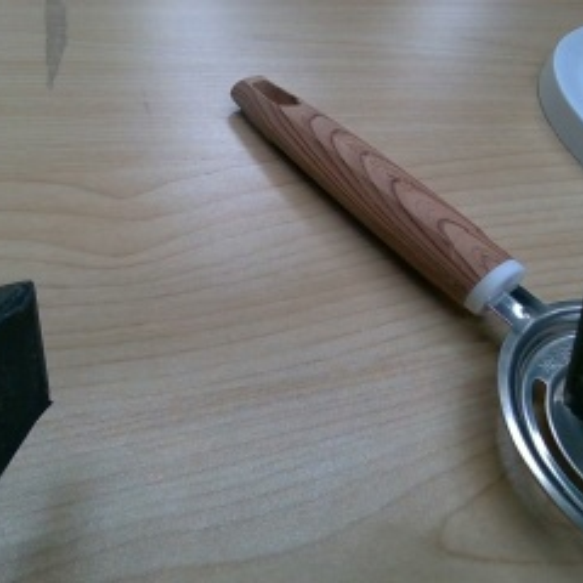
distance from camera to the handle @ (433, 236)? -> I'd say 14.5 centimetres.
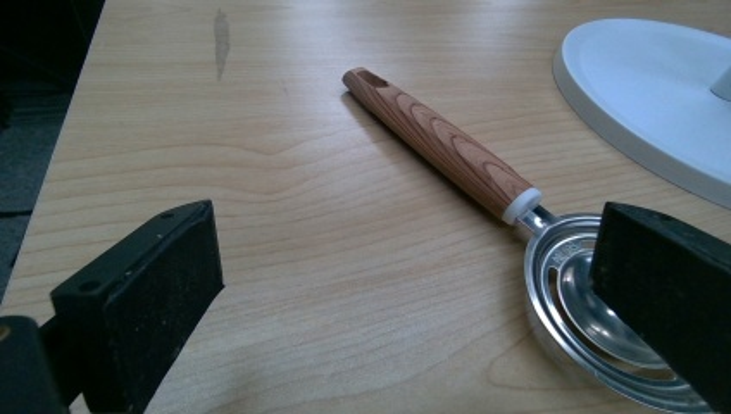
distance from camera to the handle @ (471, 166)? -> I'd say 15.6 centimetres.
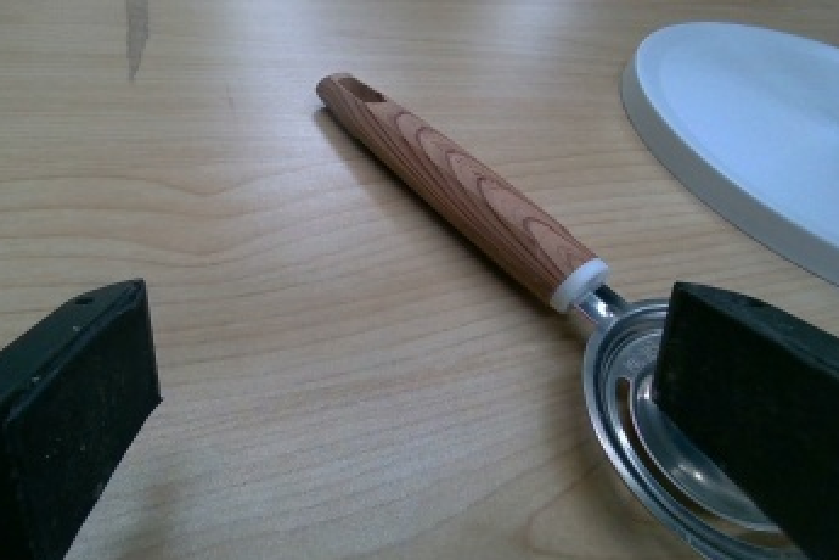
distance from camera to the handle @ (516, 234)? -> I'd say 14.6 centimetres.
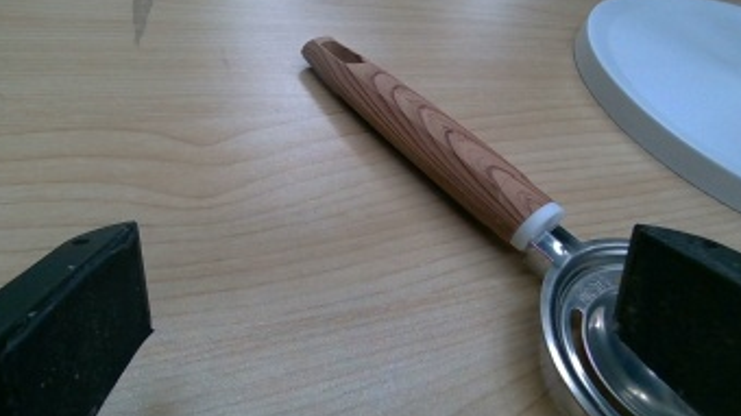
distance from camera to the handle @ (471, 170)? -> I'd say 14.9 centimetres.
